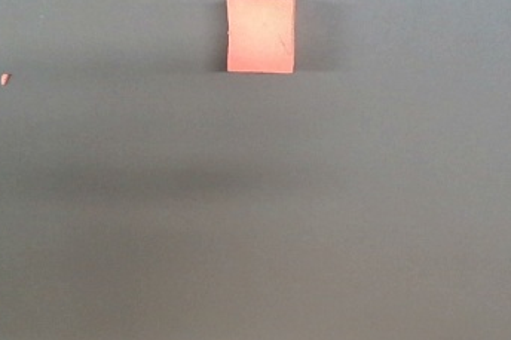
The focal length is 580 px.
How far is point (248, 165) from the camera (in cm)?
59.5
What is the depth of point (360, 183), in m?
0.60
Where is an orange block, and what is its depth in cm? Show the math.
Pixel: (259, 20)
Edge pixels: (229, 35), (293, 35)
Size in pixels = 293 - 229 = 64 px
Actual size ~ 5.8 cm
Depth = focal length * actual size / size in pixels = 580 * 5.8 / 64 = 52.6 cm
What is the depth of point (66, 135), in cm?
58.9
